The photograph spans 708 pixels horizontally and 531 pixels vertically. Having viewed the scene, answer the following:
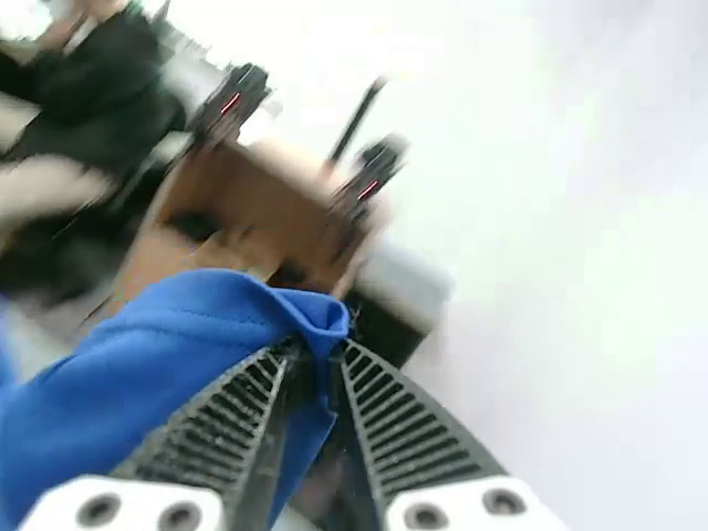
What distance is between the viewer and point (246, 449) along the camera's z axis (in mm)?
89

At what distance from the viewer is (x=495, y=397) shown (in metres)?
1.433

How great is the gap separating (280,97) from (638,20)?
105.2 centimetres

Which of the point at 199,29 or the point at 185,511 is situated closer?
the point at 185,511

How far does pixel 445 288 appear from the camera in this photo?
154.0cm

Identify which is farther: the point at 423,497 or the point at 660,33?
the point at 660,33

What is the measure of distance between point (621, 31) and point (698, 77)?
245mm

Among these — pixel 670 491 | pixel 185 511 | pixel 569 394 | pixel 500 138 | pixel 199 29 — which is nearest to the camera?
pixel 185 511

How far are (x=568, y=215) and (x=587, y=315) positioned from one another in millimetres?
280

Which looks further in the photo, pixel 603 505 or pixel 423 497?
pixel 603 505

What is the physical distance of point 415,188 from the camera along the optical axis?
5.164 feet

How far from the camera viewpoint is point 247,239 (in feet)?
3.814

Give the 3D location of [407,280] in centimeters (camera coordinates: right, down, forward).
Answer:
(17.1, 6.4, 144.6)

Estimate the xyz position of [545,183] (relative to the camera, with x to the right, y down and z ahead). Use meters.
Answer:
(0.558, -0.213, 1.424)

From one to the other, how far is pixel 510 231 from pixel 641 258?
0.346 m

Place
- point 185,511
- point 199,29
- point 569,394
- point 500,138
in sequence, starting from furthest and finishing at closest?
point 199,29
point 500,138
point 569,394
point 185,511

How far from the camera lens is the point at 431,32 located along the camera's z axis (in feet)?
4.956

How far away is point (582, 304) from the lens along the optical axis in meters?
1.305

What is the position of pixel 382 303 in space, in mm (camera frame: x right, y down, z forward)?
(90, 121, 1334)

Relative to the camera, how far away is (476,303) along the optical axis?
152.4 cm

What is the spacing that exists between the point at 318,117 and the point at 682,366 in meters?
1.199

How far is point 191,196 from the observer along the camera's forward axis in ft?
3.683

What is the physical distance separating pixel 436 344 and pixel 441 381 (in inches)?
4.46
